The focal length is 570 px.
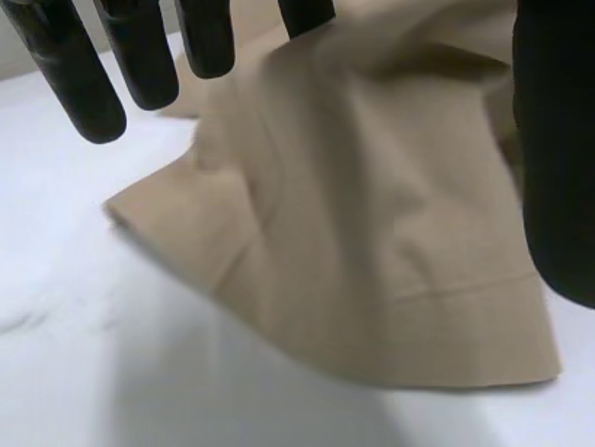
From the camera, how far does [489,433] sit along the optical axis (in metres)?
0.17

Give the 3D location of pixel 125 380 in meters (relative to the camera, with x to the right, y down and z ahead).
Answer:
(-0.066, 0.060, 0.218)

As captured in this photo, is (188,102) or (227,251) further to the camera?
(188,102)

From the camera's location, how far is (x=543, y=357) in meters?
0.19

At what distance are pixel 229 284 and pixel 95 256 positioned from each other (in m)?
0.09

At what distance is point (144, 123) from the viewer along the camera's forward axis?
472mm

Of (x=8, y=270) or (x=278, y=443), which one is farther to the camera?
(x=8, y=270)

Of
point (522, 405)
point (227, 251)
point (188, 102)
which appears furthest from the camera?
point (188, 102)

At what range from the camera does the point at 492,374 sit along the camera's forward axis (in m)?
0.18

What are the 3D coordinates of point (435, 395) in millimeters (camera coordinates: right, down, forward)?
(45, 56, 186)

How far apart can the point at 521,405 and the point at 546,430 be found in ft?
0.03

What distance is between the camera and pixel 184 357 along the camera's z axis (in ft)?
0.73

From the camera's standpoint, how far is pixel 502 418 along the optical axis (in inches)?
6.87

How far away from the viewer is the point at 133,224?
307 mm

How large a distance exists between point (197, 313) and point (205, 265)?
2.7 centimetres

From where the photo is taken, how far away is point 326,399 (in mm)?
192

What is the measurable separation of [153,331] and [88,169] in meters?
0.21

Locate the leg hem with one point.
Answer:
(447, 312)
